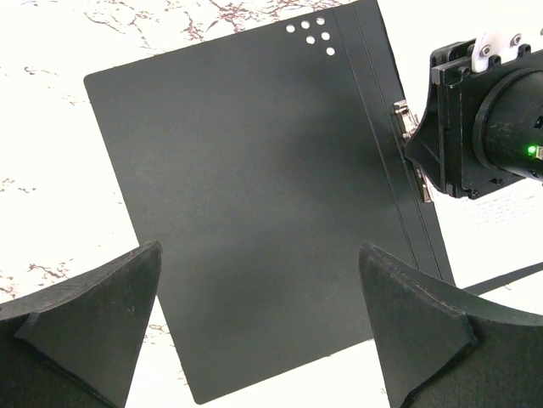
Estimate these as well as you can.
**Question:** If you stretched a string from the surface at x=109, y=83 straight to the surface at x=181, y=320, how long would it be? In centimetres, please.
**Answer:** ~21.7 centimetres

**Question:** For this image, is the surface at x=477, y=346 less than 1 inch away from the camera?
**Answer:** nope

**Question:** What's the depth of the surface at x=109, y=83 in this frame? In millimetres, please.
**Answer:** ~289 millimetres

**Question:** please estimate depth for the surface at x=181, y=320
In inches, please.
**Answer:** ~11.6 inches

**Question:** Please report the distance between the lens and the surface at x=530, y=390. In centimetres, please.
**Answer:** ~5.5 centimetres

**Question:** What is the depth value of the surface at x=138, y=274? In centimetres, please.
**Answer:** ~12.4 centimetres

